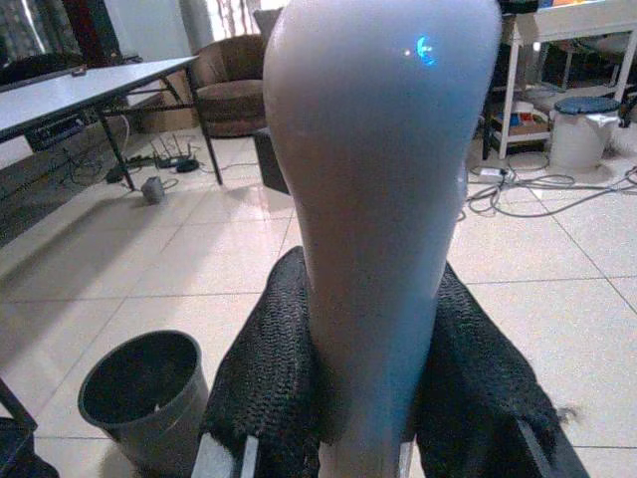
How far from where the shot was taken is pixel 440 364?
0.065m

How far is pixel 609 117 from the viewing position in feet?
5.246

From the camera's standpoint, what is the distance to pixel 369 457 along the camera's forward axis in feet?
0.238

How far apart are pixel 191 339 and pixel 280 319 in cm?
83.5

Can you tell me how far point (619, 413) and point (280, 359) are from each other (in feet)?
3.447

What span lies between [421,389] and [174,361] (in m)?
0.901

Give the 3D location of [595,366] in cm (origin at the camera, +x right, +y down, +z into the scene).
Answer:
(62.6, 29.2, 93.1)

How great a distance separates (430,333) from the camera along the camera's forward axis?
6.2 cm

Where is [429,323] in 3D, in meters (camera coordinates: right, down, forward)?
(0.016, 0.012, 0.060)

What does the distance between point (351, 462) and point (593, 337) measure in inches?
45.49

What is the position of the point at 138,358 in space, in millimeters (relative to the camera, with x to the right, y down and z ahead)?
(-385, 250, 856)

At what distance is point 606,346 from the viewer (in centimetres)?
97.4

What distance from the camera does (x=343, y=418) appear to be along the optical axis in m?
0.067

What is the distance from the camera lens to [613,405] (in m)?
0.853

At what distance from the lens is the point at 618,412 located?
2.755 ft

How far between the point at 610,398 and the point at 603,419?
6.0 cm

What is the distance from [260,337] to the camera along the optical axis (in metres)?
0.063

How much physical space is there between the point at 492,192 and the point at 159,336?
137.7 centimetres
